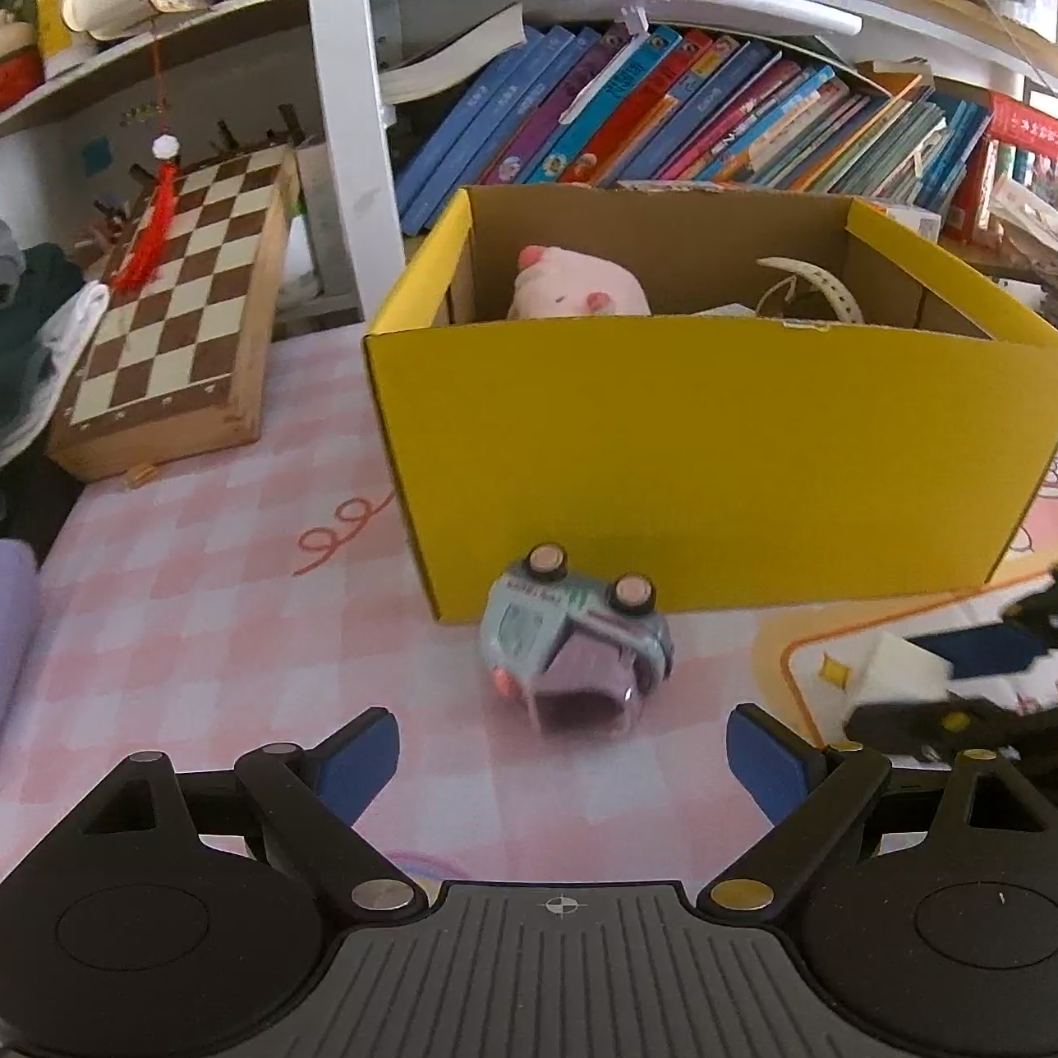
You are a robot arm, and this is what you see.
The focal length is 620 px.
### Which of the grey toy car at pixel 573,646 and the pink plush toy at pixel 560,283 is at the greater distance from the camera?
pink plush toy

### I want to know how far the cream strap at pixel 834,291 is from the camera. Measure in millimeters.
268

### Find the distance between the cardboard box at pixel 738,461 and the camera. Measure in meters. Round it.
0.18

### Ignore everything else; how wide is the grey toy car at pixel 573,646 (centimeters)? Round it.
6

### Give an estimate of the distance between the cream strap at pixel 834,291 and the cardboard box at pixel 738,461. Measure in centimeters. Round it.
16

